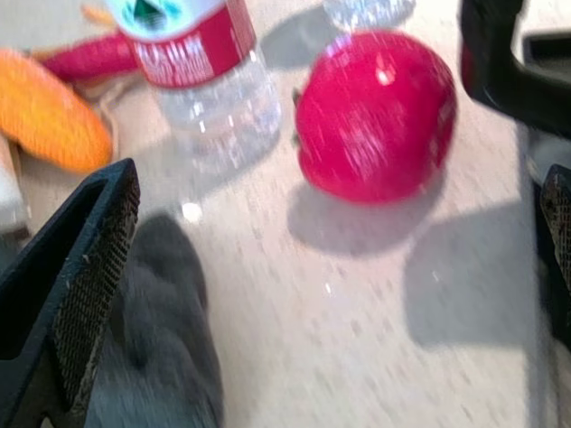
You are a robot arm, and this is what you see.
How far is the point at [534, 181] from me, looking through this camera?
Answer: Its depth is about 0.249 m.
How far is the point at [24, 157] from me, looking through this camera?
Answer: Its depth is about 0.378 m.
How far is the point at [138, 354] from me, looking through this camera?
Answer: Its depth is about 0.218 m.
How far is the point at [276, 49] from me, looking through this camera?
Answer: Its depth is about 0.402 m.
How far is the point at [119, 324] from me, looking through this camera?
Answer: Its depth is about 0.235 m.
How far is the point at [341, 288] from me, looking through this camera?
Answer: Its depth is about 0.263 m.
